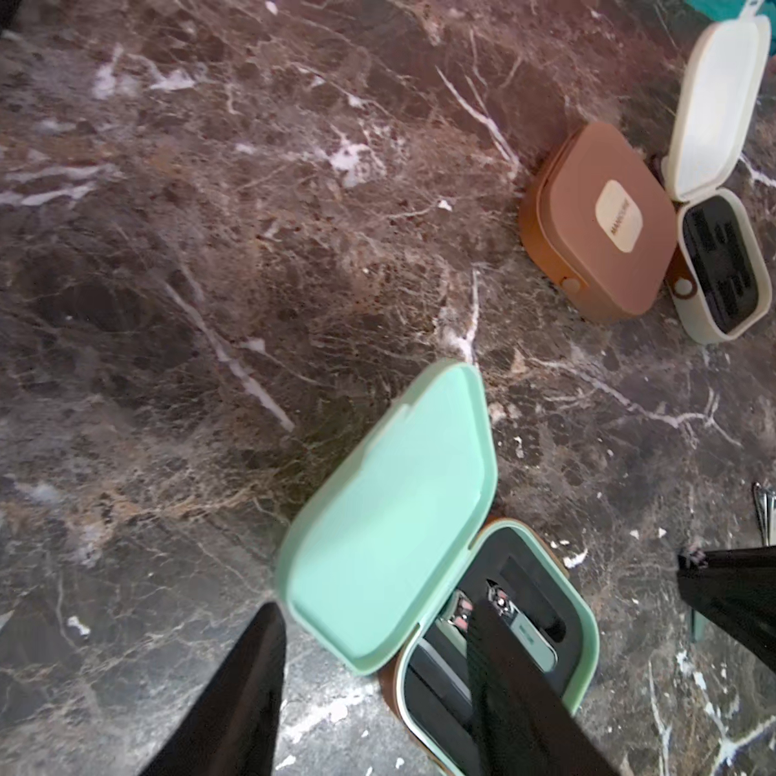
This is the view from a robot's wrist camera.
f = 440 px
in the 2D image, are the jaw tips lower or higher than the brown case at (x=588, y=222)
In the 2D image, the jaw tips appear lower than the brown case at (x=588, y=222).
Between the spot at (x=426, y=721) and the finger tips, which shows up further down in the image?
The spot at (x=426, y=721) is further down in the image.
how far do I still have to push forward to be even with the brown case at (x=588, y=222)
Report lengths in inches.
Roughly 8.9 inches ahead of the tips.
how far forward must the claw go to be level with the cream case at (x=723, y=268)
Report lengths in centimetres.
Around 30.2 centimetres to go.
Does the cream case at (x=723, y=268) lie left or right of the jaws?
Right for the cream case at (x=723, y=268).
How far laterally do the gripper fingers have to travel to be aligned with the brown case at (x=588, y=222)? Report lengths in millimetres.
Should be 137 millimetres to the right.
